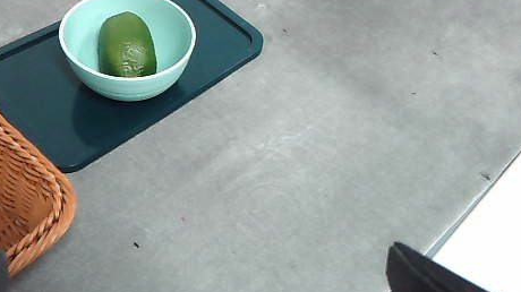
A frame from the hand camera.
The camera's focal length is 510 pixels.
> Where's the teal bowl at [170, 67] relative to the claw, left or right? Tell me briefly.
It's left for the teal bowl at [170, 67].
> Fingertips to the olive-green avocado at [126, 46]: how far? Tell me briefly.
Looks like 0.361 metres.
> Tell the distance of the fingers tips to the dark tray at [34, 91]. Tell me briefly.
The fingertips are 0.397 metres from the dark tray at [34, 91].
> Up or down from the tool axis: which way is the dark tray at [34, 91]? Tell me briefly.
It's down.
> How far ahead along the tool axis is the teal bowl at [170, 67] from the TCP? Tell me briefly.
0.334 metres ahead.
